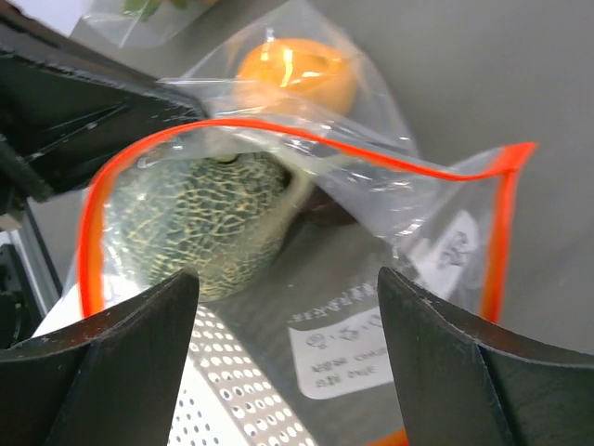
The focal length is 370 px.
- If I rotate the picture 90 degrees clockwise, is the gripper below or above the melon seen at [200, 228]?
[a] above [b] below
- b
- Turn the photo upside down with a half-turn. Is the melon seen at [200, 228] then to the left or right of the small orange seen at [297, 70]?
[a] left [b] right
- b
